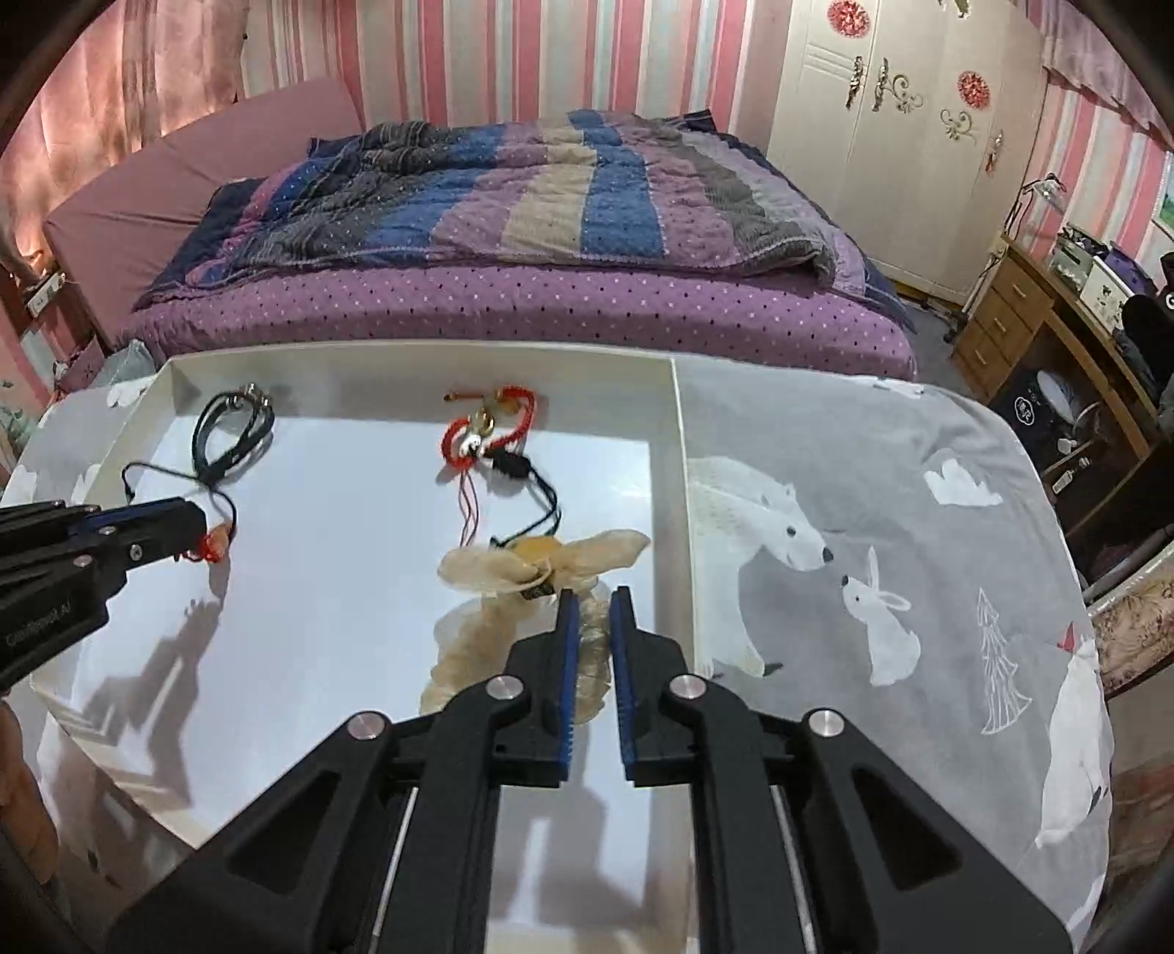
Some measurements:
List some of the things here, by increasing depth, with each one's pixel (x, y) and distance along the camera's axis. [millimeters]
white tray: [268, 682]; 136 mm
black cord bracelet: [260, 425]; 195 mm
striped quilt: [580, 188]; 974 mm

